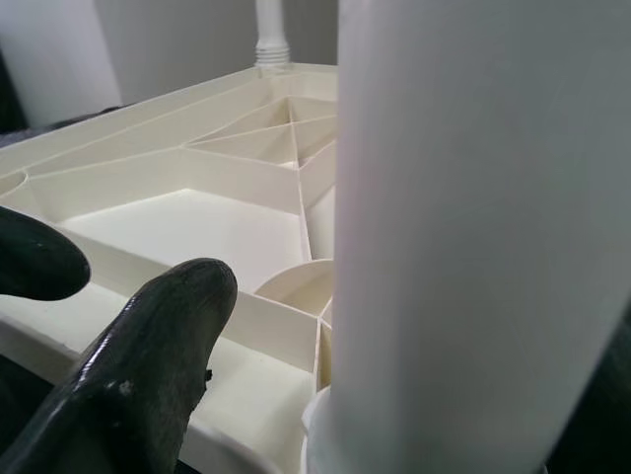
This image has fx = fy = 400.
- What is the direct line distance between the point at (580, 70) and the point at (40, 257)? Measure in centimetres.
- 11.5 centimetres
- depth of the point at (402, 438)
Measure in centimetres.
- 6.0 centimetres
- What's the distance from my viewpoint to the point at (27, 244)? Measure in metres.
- 0.097 metres
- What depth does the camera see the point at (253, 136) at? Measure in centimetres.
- 30.4 centimetres
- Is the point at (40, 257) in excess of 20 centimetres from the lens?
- no
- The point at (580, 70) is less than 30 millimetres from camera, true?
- no
